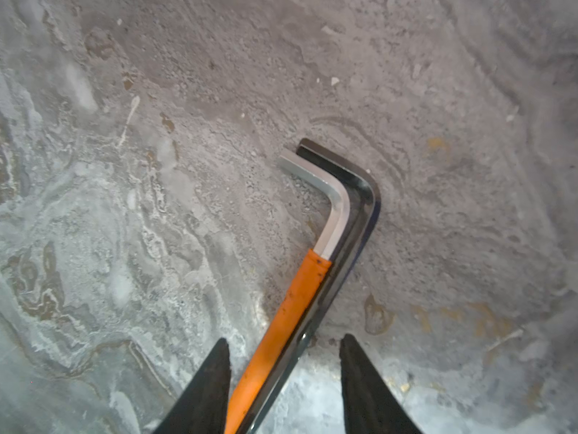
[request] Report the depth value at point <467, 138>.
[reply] Roughly 0.103m from the viewpoint.
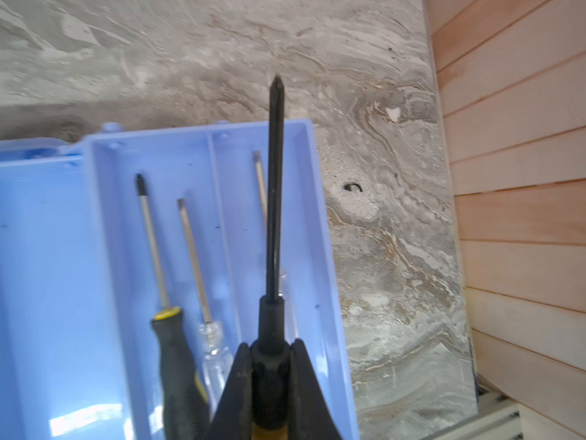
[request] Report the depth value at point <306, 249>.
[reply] Roughly 0.167m from the viewpoint.
